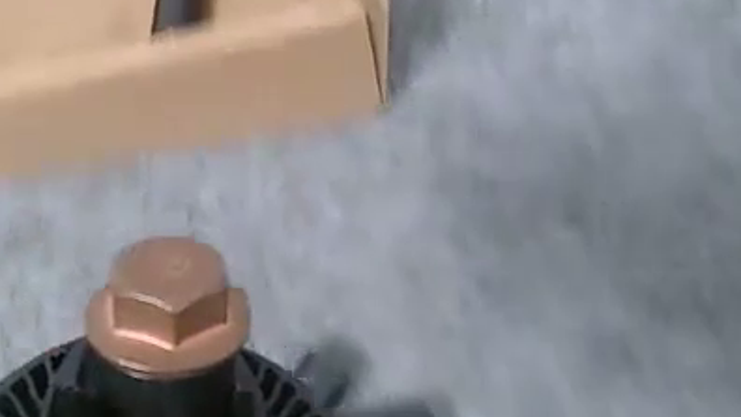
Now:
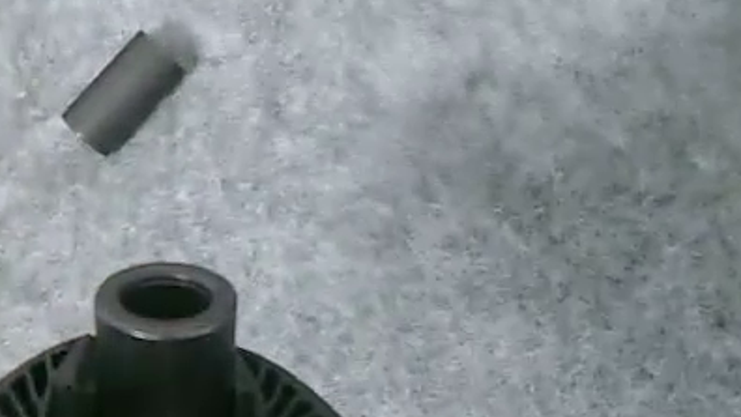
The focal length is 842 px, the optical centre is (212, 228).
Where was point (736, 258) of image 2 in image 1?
out of view
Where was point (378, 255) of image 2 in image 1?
out of view
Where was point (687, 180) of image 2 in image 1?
out of view
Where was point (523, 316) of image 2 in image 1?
out of view
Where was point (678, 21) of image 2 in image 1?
out of view
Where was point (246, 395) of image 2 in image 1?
on the gripper
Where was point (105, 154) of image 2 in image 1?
out of view
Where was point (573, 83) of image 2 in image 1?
out of view
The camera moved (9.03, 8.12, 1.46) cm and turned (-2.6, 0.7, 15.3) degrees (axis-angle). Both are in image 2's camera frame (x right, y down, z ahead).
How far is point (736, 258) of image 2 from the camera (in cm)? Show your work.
Match in image 1: out of view, so can't triangulate
Estimated depth ~ 19.5 cm
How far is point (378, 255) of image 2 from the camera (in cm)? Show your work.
Match in image 1: out of view, so can't triangulate
Estimated depth ~ 22.1 cm
